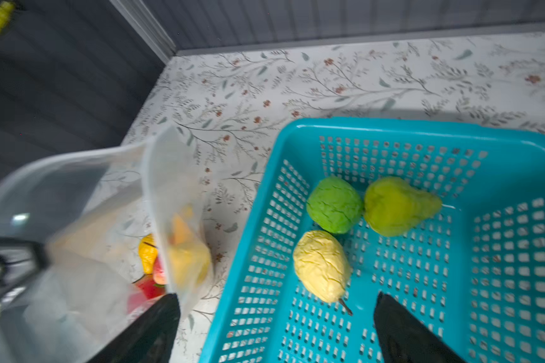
Q: Please report the distance between the lens and the basket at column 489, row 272. (in cm)
A: ~20.9 centimetres
Q: Do we move right or left to line up with the basket?
A: Right
Q: Is the yellow-green fruit at column 399, row 206 positioned to the left or right of the gripper in this frame?
A: Right
